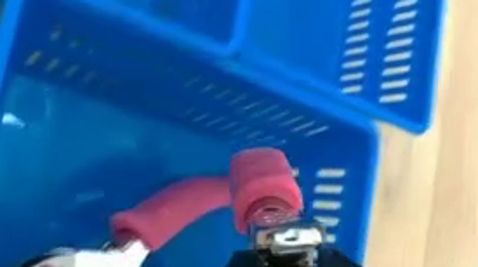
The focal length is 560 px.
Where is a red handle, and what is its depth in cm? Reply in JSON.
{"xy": [197, 196], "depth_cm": 20.5}
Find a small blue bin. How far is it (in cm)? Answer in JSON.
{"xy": [115, 113], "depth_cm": 22.1}
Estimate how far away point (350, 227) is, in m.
0.229
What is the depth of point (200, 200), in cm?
20.6
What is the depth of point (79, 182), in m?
0.212
